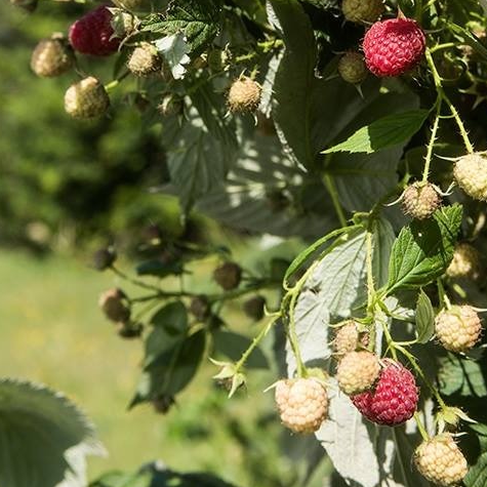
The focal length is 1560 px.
(1) I'm about to grab the ripe red raspberry at (x=390, y=397). How wide is it? Answer in mm. Reply in plain English.
Solution: Close to 17 mm.
(2) depth from camera for the ripe red raspberry at (x=390, y=397)
Answer in mm. Reply in plain English.
Solution: That's 433 mm.
